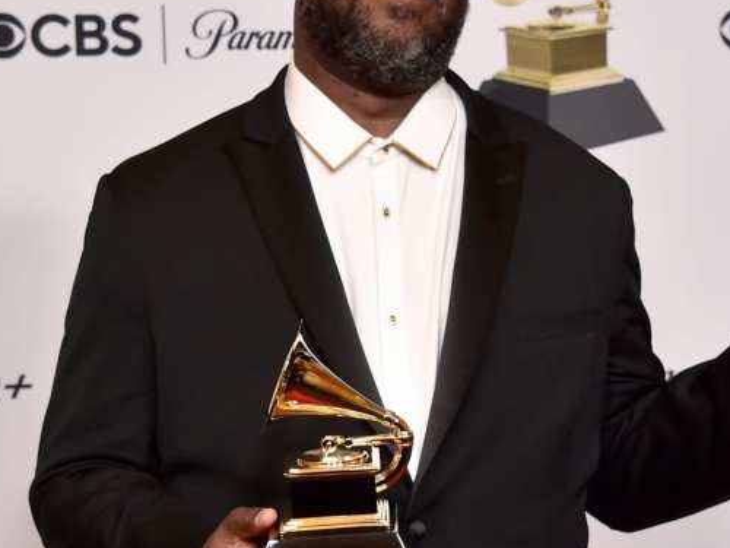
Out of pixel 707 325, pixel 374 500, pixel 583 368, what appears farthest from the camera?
pixel 707 325

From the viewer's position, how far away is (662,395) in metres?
2.22

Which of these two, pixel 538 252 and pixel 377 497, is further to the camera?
pixel 538 252

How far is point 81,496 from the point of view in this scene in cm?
204

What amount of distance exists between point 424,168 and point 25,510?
1350 millimetres

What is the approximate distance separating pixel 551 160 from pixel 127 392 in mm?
595

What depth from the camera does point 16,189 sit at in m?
3.21

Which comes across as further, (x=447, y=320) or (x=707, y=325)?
(x=707, y=325)

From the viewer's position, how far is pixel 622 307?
2249 mm

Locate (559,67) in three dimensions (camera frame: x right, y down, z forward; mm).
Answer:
(361, -381, 3356)

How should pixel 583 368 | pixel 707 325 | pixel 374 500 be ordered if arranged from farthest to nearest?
1. pixel 707 325
2. pixel 583 368
3. pixel 374 500

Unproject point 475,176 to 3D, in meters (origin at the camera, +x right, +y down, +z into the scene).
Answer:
(0.13, -0.12, 2.18)

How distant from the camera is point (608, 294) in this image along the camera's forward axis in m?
2.21

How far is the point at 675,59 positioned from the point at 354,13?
1341mm

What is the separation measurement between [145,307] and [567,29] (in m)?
1.49

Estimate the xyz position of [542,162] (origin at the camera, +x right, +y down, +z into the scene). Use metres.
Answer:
(0.22, -0.14, 2.23)

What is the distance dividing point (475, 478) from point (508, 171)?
1.25ft

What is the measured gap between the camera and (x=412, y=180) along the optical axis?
2191 mm

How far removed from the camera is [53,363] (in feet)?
10.6

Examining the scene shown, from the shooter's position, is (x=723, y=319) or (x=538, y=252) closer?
(x=538, y=252)

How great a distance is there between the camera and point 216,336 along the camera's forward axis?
2086mm

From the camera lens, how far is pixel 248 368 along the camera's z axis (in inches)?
81.4

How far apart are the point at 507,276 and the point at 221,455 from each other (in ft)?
1.29
